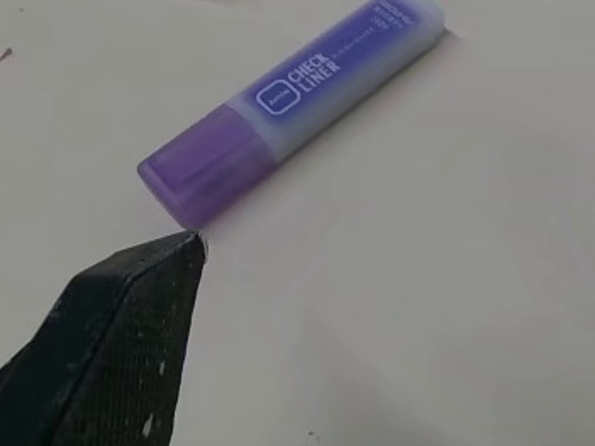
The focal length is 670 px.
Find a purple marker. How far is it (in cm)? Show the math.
Location: (211, 165)
Edge pixels: (273, 70), (319, 131)
Size in pixels = √((319 − 273)² + (131 − 70)²) = 76 px
Physical size ≈ 2.5 cm
Distance from the camera = focal length × physical size / size in pixels = 670 × 2.5 / 76 = 22.0 cm
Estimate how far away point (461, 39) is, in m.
0.241
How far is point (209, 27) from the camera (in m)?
0.248
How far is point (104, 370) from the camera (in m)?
0.066
